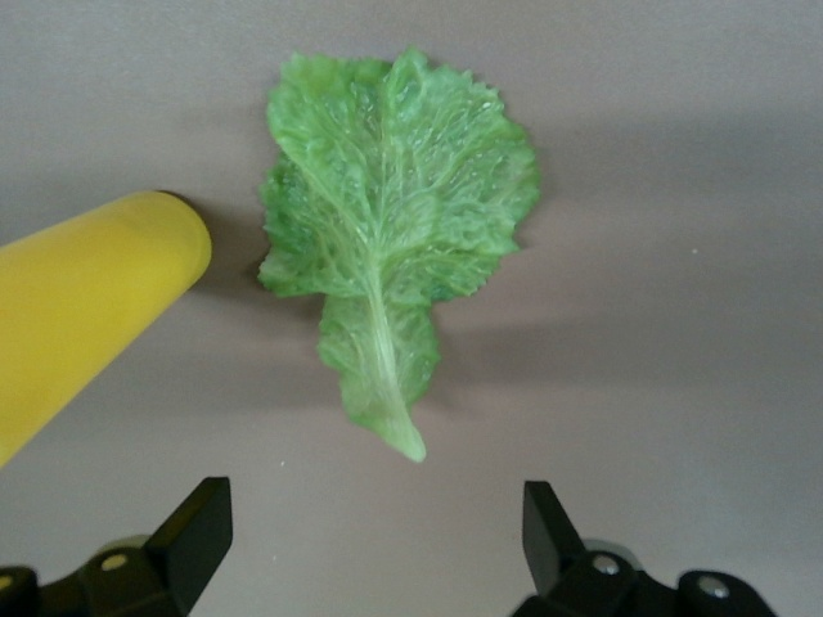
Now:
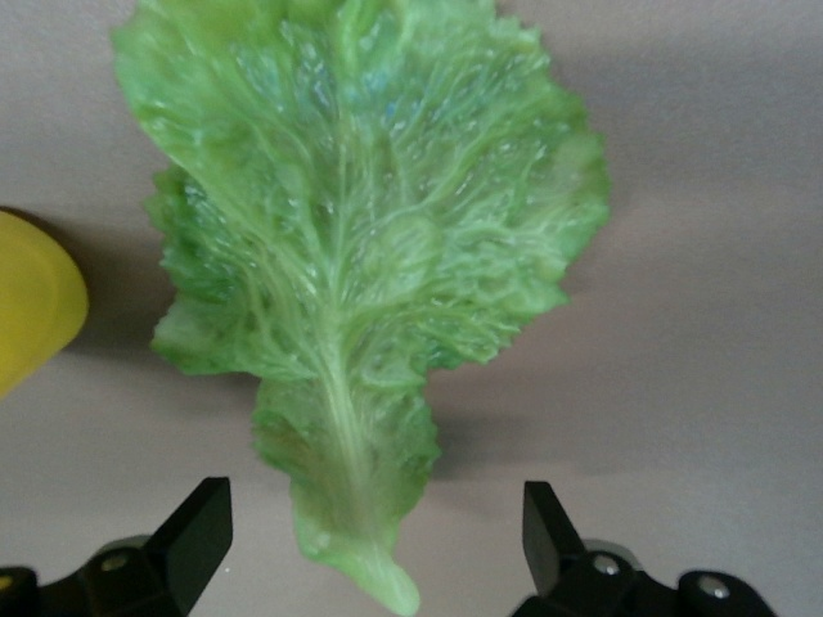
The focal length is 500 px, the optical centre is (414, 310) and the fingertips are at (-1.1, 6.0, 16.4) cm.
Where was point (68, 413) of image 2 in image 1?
[185, 337]
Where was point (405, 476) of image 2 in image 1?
[417, 369]
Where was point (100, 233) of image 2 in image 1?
[225, 209]
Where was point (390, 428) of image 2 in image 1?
[407, 336]
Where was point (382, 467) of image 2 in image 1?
[402, 361]
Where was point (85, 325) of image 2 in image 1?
[205, 272]
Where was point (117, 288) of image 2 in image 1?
[231, 245]
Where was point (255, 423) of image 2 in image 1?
[321, 330]
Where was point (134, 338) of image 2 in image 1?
[237, 281]
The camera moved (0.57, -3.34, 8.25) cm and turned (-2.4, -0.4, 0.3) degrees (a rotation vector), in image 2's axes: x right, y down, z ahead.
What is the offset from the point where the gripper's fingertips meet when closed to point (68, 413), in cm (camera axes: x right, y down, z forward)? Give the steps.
Match in image 1: (185, 337)
Lens distortion: small
With the camera's turn undone = (185, 337) rotated by (2.4, 0.4, -0.3) degrees = (190, 317)
Parallax in x = 190 - 68 = 122 px
Pixels from centre = 190 - 414 = -224 px
Depth = (focal length * move right - pixels from centre * move ahead) / parallax = (500 * 0.57 - (-224) * 8.25) / 122 = (285 - (-1848)) / 122 = 2133 / 122 = 17.5 cm
Right of the camera: about -12.3 cm
Down from the camera: about 3.6 cm
Offset = (right, down, depth) - fingertips = (-12.3, 3.6, 17.5) - (-1.1, 6.0, 16.4) = (-11.2, -2.4, 1.1) cm
Between the fingers? no
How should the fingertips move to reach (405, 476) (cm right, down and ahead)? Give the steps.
Match in image 1: (417, 369)
Lens distortion: small
With the camera's turn undone = (417, 369) rotated by (2.4, 0.4, -0.3) degrees = (421, 348)
Parallax in y = 348 - 476 = -128 px
Pixels from centre = 348 - 310 = 38 px
Depth = (focal length * move down - pixels from centre * move ahead) / parallax = (500 * (-3.34) - 38 * 8.25) / (-128) = (-1670 - 313.5) / (-128) = -1983.5 / (-128) = 15.5 cm
Right of the camera = (x - centre x) * depth / focal length = (405 - 414) * 15.5 / 500 = -0.3 cm
Down from the camera = (y - centre y) * depth / focal length = (476 - 310) * 15.5 / 500 = 5.1 cm
Offset = (right, down, depth) - fingertips = (-0.3, 5.1, 15.5) - (-1.1, 6.0, 16.4) = (0.8, -0.9, -0.9) cm
Between the fingers? yes
